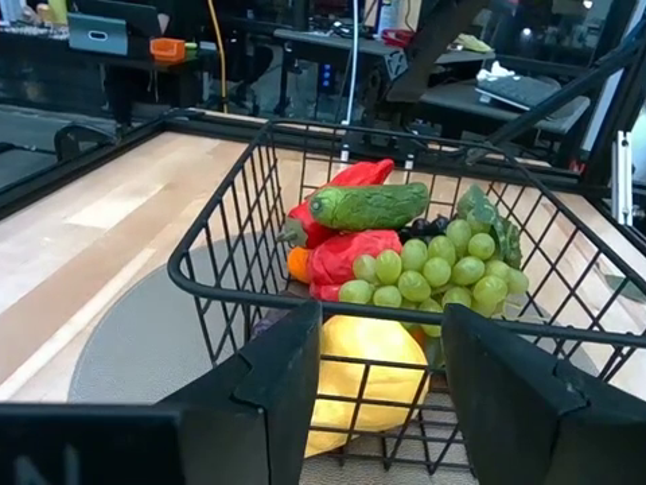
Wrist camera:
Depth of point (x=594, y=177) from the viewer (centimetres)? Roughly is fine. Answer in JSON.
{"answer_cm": 71}
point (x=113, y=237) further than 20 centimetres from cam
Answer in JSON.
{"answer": true}
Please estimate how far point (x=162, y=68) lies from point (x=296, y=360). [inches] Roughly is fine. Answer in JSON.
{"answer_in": 83}
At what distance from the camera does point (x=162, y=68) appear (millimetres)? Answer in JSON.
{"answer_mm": 1912}
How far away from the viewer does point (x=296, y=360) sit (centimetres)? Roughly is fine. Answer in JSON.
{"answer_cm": 8}
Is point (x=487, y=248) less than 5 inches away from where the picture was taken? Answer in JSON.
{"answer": false}
